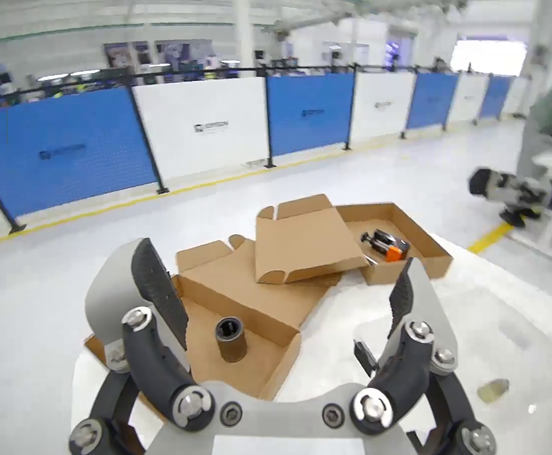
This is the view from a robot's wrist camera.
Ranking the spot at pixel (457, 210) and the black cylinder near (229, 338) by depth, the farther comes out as the spot at pixel (457, 210).
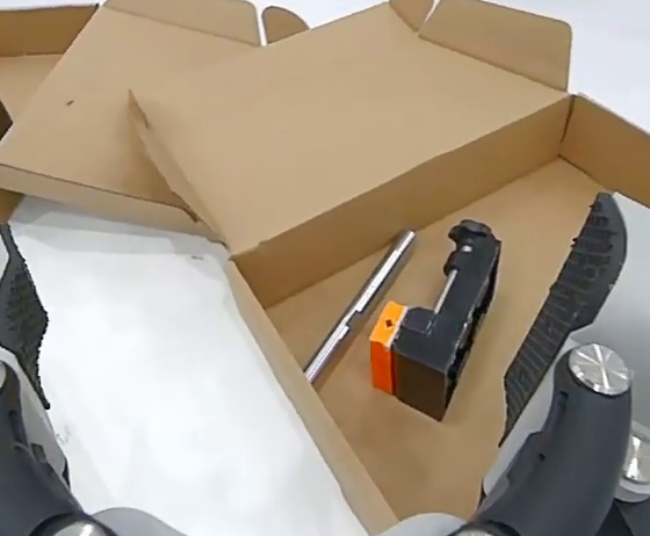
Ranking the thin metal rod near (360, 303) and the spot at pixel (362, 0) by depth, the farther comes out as the spot at pixel (362, 0).
